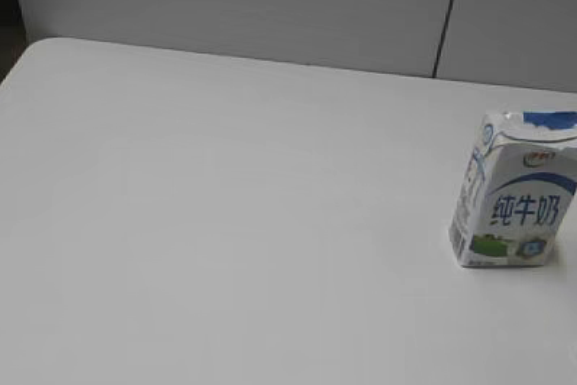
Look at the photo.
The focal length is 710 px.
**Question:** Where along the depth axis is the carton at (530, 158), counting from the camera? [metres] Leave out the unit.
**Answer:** 0.455

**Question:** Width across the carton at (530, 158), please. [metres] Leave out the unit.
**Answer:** 0.072

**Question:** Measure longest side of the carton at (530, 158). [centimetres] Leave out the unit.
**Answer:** 11.1

